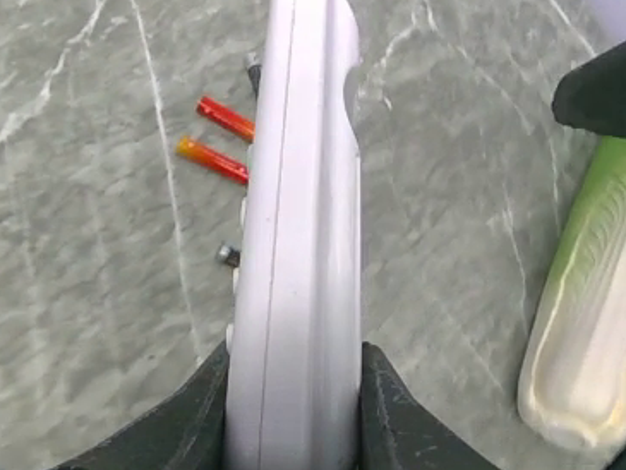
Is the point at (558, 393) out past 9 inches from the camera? Yes
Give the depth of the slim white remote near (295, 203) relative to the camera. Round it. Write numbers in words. Five inches
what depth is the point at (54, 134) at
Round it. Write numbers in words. Fourteen inches
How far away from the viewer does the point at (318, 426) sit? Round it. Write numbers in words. Four inches
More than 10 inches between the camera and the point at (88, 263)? Yes
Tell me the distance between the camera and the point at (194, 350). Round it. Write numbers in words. Thirteen inches
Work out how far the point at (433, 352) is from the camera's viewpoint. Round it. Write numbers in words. Sixteen inches
